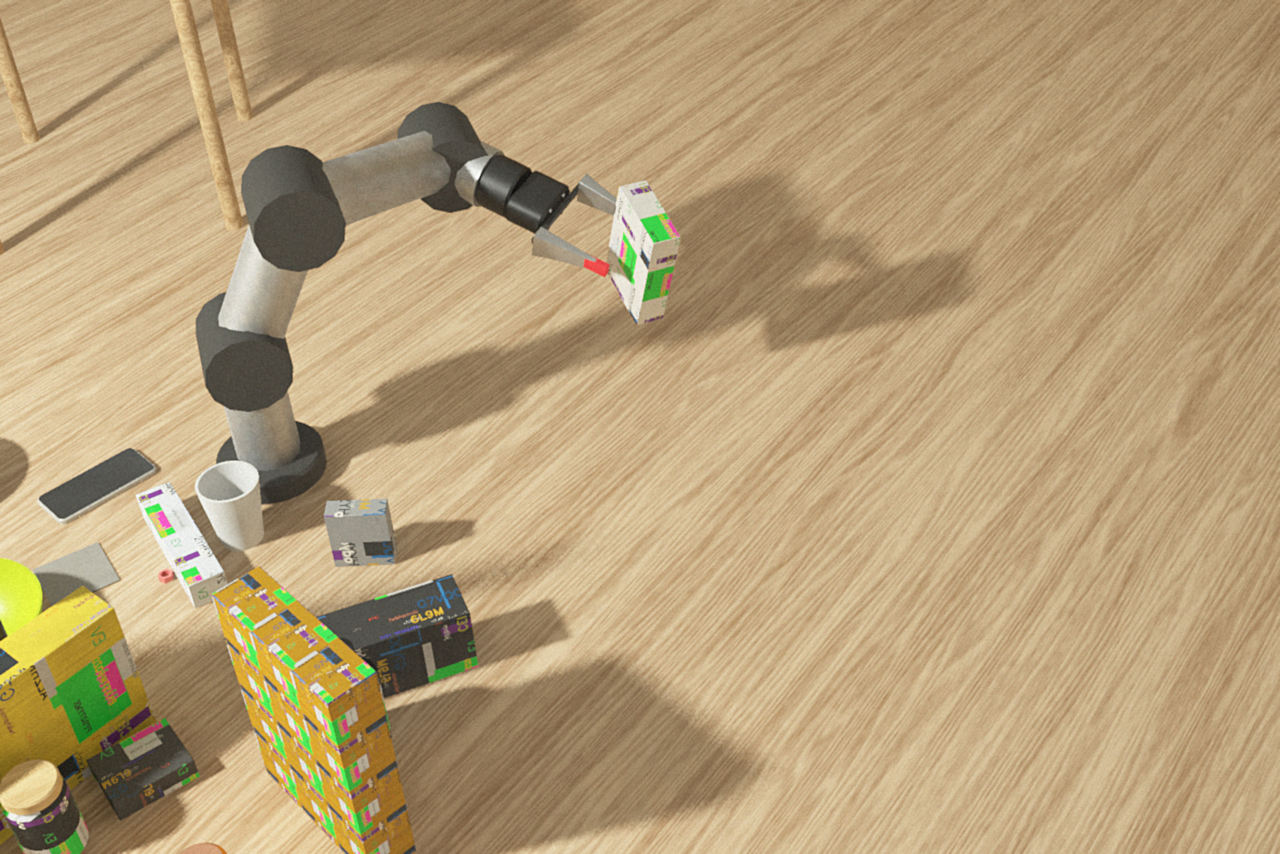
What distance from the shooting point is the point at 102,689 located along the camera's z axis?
155.3 centimetres

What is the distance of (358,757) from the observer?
4.473 feet

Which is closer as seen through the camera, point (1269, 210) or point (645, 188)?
point (645, 188)

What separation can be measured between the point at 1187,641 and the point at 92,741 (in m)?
1.20

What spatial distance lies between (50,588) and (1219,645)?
53.88 inches

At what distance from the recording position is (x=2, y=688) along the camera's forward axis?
1.45 meters

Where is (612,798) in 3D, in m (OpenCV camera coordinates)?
(-0.028, 0.384, 1.541)

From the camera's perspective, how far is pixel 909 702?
1624 millimetres

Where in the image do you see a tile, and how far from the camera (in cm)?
(76, 573), 182.2 cm

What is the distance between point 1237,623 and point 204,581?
1194 millimetres

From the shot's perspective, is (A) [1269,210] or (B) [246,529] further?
(A) [1269,210]

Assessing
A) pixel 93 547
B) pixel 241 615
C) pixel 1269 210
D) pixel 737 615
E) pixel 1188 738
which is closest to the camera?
pixel 241 615

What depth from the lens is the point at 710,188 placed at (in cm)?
247.7

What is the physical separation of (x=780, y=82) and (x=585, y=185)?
3.033ft

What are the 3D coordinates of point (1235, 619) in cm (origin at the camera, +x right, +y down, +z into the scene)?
(67.8, 21.9, 170.0)

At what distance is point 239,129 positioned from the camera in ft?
8.84

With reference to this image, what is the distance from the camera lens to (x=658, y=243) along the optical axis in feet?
6.02

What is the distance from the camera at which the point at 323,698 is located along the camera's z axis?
1304mm

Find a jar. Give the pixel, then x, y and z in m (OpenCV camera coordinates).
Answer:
[42,810], at (-0.579, 0.372, 1.447)
